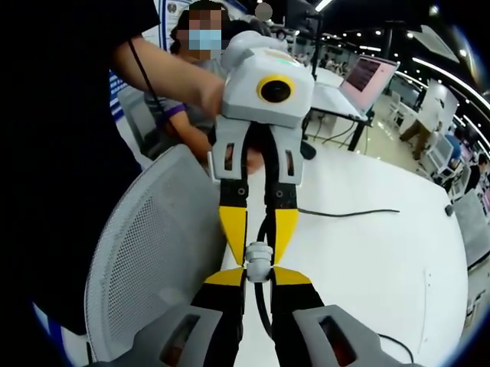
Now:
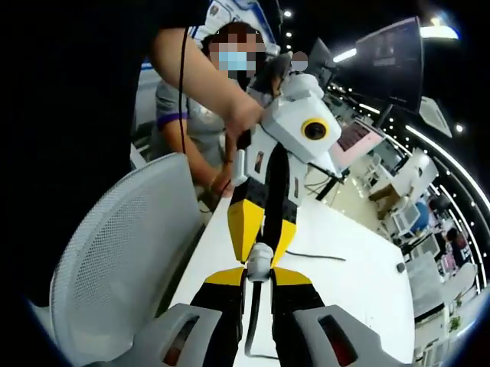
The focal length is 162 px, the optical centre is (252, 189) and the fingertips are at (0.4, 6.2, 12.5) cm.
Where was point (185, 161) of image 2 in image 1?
[187, 152]
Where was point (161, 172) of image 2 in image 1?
[164, 171]
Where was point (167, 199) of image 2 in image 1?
[180, 196]
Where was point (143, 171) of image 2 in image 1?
[143, 178]
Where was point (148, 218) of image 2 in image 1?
[171, 218]
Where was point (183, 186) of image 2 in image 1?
[194, 177]
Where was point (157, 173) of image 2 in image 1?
[160, 174]
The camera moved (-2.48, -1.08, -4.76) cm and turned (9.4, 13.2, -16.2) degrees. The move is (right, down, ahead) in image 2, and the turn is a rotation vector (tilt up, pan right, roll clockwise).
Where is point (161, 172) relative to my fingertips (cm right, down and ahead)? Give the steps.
Match in image 1: (164, 171)
Lens distortion: large, but it has little effect on this depth
Without the rotation = (164, 171) rotated by (-9.4, -13.2, 16.2) degrees = (117, 164)
Parallax in x = 117 − 161 = -44 px
Pixels from centre = 117 − 252 = -135 px
Depth = (focal length × move right − pixels from centre × move ahead) ÷ parallax = (162 × (-2.48) − (-135) × (-4.76)) ÷ (-44) = (-401.76 − 642.6) ÷ (-44) = -1044.36 ÷ (-44) = 23.7 cm
Right of the camera ≈ -15.2 cm
Down from the camera ≈ -2.9 cm
From the fingertips = (right, down, depth) − fingertips = (-15.2, -2.9, 23.7) − (0.4, 6.2, 12.5) = (-15.6, -9.1, 11.2) cm
Between the fingers? no
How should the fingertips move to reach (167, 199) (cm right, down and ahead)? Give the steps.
Match in image 1: (180, 196)
Lens distortion: too large to triangulate
Depth ≈ 27.2 cm
Right of the camera ≈ -15.9 cm
Down from the camera ≈ 1.7 cm
From the fingertips = (right, down, depth) − fingertips = (-15.9, 1.7, 27.2) − (0.4, 6.2, 12.5) = (-16.3, -4.5, 14.7) cm
Between the fingers? no
